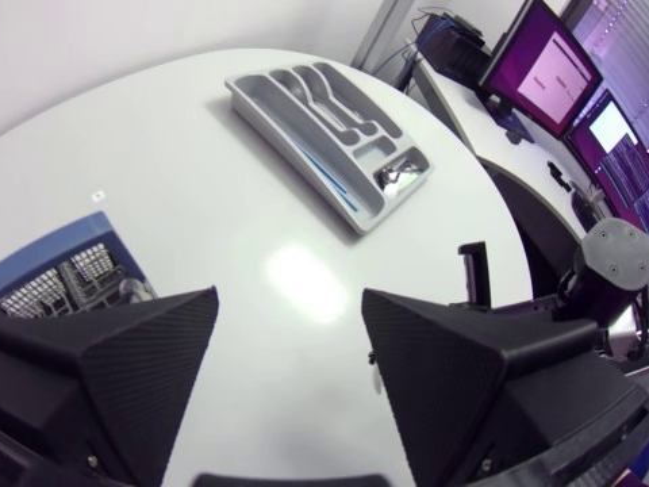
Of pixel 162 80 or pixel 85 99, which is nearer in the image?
pixel 85 99

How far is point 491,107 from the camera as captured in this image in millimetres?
1111

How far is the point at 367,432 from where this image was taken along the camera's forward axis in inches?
13.22

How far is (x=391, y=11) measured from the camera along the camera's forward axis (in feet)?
2.087

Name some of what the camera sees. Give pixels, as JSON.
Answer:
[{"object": "grey plastic drawer organizer", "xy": [300, 146]}]

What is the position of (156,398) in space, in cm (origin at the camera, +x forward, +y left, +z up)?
(6.2, 4.1, -4.0)

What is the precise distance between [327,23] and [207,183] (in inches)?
32.03

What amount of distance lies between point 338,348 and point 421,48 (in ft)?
4.146

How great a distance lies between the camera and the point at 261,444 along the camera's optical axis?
28.6 centimetres

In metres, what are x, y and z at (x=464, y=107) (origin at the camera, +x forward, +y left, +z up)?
(0.973, -0.533, 0.487)

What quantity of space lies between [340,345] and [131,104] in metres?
0.526

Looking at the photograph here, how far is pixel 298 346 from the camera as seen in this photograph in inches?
14.11

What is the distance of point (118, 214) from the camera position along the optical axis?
33.9cm

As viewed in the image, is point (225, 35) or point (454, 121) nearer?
point (225, 35)

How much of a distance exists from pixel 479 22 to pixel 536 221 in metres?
1.421

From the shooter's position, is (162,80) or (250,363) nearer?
(250,363)

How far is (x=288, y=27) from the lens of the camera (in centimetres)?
74.2

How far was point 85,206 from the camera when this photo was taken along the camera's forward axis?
32.1 centimetres
